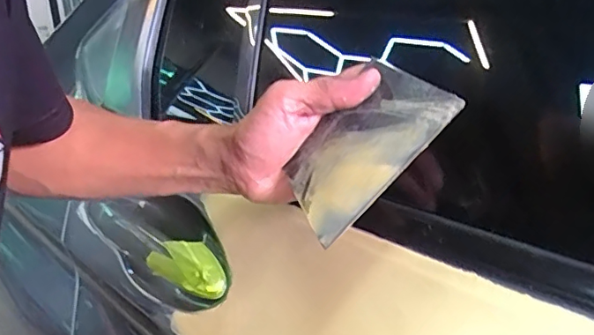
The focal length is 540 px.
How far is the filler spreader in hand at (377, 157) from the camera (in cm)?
36.1
